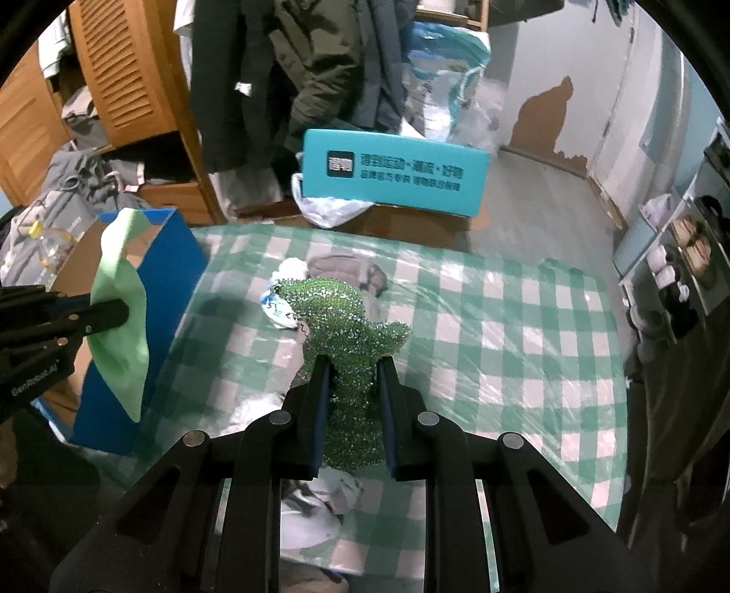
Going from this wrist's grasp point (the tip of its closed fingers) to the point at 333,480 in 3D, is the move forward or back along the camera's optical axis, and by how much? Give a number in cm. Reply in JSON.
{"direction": "forward", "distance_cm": 7.0}

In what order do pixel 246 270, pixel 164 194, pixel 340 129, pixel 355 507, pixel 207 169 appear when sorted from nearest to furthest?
pixel 355 507, pixel 246 270, pixel 340 129, pixel 207 169, pixel 164 194

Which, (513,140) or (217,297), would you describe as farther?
(513,140)

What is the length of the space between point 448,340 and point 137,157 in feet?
4.098

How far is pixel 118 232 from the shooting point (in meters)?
0.122

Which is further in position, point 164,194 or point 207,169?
point 164,194

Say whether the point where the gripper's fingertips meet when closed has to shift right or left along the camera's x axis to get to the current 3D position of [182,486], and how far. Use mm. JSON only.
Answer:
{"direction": "left", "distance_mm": 41}

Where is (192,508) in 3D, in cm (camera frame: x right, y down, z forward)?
(-3.5, 4.7, 4.1)

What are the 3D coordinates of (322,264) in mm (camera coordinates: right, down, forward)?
(-34, -33, 300)

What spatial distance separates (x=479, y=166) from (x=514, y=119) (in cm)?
117.4

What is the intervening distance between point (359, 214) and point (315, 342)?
1.541 feet

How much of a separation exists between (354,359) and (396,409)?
0.035 m

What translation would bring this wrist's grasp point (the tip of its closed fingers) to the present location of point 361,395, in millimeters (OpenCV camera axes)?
(2, 5, -19)

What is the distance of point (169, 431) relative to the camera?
0.791ft

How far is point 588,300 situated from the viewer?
0.312 meters

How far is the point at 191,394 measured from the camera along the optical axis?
0.879ft

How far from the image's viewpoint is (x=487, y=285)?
1.123 ft

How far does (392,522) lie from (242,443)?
23.6 centimetres

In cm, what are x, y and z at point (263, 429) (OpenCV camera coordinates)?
(-2.5, 3.8, 7.0)

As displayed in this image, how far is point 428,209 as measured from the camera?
507 mm

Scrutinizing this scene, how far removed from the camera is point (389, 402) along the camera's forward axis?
87 millimetres

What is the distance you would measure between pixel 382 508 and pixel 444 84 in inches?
24.09

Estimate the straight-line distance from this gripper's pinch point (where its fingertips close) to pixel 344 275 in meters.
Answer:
0.180

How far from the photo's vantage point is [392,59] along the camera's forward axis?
0.337 meters

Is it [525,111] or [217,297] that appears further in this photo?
[525,111]

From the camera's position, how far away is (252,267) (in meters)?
0.361

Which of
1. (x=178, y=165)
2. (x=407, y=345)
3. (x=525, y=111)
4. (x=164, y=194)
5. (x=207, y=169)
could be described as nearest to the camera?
(x=407, y=345)
